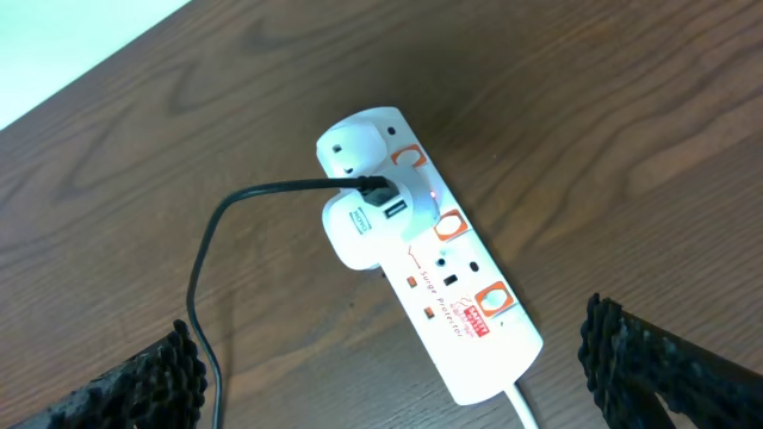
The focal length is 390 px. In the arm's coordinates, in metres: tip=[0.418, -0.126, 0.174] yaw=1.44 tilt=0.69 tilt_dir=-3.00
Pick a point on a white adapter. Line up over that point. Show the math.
White adapter: at (398, 230)
Going straight down, the gripper lands at: (432, 323)
Error right in the picture: about -0.015 m
Error up in the picture: about 0.053 m
Picture right, in the arm's axes = (cos(yaw), sin(yaw)) = (cos(1.44), sin(1.44)) = (0.130, 0.991)
Picture up, in the arm's axes = (-sin(yaw), cos(yaw)) = (-0.991, 0.130)
Move = error right * picture right + error up * picture up = -0.015 * (0.130, 0.991) + 0.053 * (-0.991, 0.130) = (-0.054, -0.008) m
New position = tip + move = (0.418, -0.126) + (-0.054, -0.008) = (0.364, -0.134) m
Distance to move = sqrt((-0.054)^2 + (-0.008)^2) = 0.055 m
Already lined up (within 0.02 m)? 0.055 >= 0.02, so no
